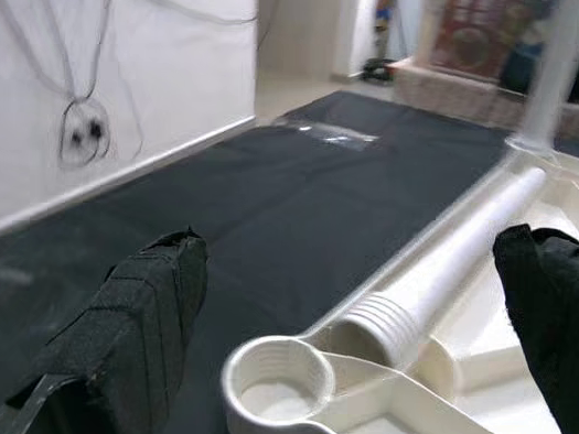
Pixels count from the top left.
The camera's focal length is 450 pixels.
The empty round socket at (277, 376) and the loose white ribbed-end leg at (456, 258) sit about 17.2 cm from each other.
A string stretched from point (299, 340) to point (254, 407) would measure 3.9 cm.
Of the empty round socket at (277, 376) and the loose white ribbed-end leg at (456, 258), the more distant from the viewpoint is the loose white ribbed-end leg.
